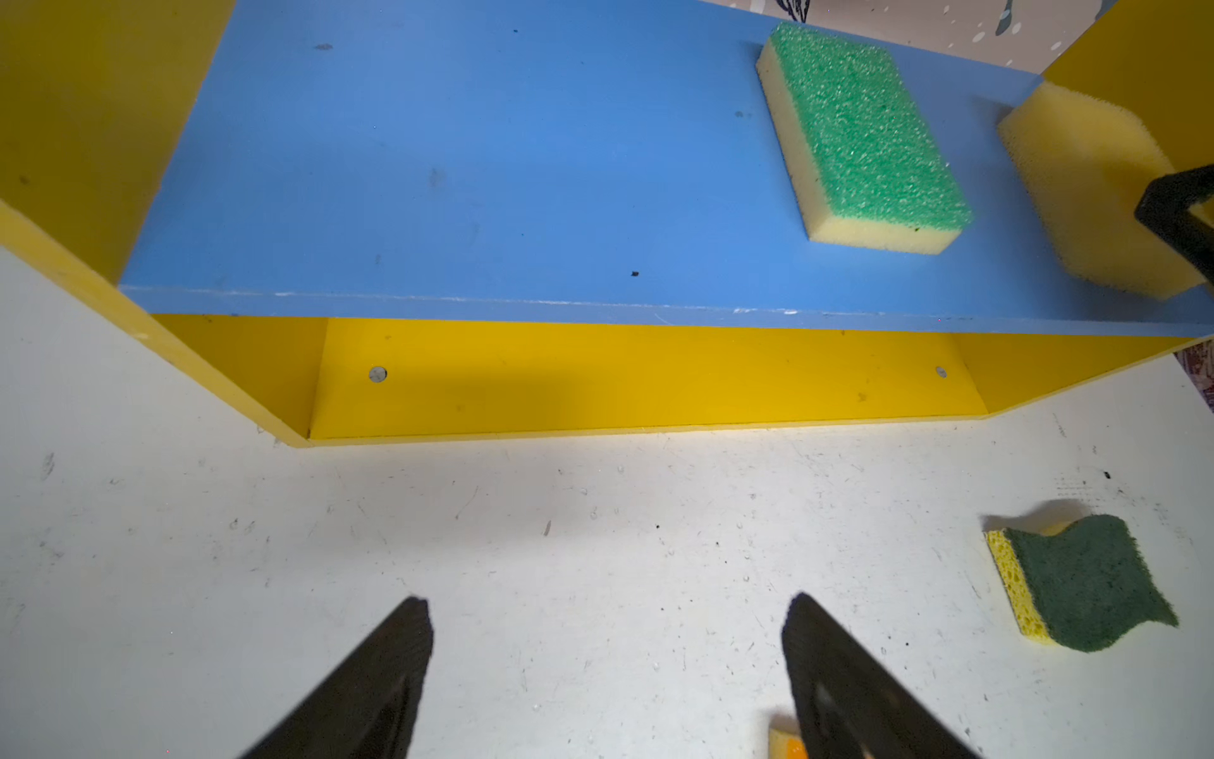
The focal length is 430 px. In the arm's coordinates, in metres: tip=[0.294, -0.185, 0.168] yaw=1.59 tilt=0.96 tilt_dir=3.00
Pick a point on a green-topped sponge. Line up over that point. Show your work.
Green-topped sponge: at (879, 193)
Going straight down, the gripper lands at: (535, 611)
Offset right in the picture ≈ 0.117 m
Offset up in the picture ≈ 0.142 m
Picture right, in the arm's axes = (cos(yaw), sin(yaw)) = (cos(1.59), sin(1.59)) = (-0.019, 1.000)
Picture up, in the arm's axes = (-sin(yaw), cos(yaw)) = (-1.000, -0.019)
Move = offset right × picture right + offset up × picture up = 0.117 × (-0.019, 1.000) + 0.142 × (-1.000, -0.019) = (-0.144, 0.114) m
New position = tip + move = (0.294, -0.185) + (-0.144, 0.114) = (0.150, -0.071) m
Length of the move = √((-0.144)² + 0.114²) = 0.184 m
Lined up before the move (within 0.02 m)? 0.184 ≥ 0.02, so no
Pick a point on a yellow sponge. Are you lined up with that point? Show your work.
Yellow sponge: at (1085, 151)
Going straight down, the gripper lands at: (535, 611)
Offset right in the picture ≈ 0.251 m
Offset up in the picture ≈ 0.192 m
Picture right, in the arm's axes = (cos(yaw), sin(yaw)) = (cos(1.59), sin(1.59)) = (-0.019, 1.000)
Picture up, in the arm's axes = (-sin(yaw), cos(yaw)) = (-1.000, -0.019)
Move = offset right × picture right + offset up × picture up = 0.251 × (-0.019, 1.000) + 0.192 × (-1.000, -0.019) = (-0.197, 0.247) m
New position = tip + move = (0.294, -0.185) + (-0.197, 0.247) = (0.097, 0.062) m
Length of the move = √((-0.197)² + 0.247²) = 0.316 m
Lined up (within 0.02 m)? 0.316 ≥ 0.02, so no
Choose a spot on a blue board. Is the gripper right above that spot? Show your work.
Blue board: at (465, 159)
Going straight down, the gripper lands at: (535, 611)
Offset right in the picture ≈ -0.048 m
Offset up in the picture ≈ 0.142 m
Picture right, in the arm's axes = (cos(yaw), sin(yaw)) = (cos(1.59), sin(1.59)) = (-0.019, 1.000)
Picture up, in the arm's axes = (-sin(yaw), cos(yaw)) = (-1.000, -0.019)
Move = offset right × picture right + offset up × picture up = -0.048 × (-0.019, 1.000) + 0.142 × (-1.000, -0.019) = (-0.141, -0.051) m
New position = tip + move = (0.294, -0.185) + (-0.141, -0.051) = (0.153, -0.236) m
Length of the move = √((-0.141)² + (-0.051)²) = 0.150 m
Lined up (within 0.02 m)? 0.150 ≥ 0.02, so no
